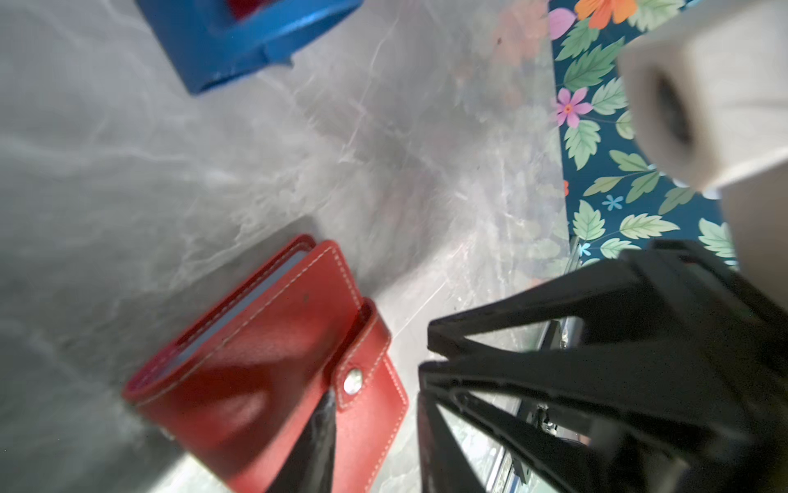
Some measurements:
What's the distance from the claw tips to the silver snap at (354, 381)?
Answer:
18 mm from the fingertips.
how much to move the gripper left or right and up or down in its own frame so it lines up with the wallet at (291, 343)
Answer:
Go 30 mm left and 20 mm up.
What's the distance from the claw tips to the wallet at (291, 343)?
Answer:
37 mm from the fingertips.
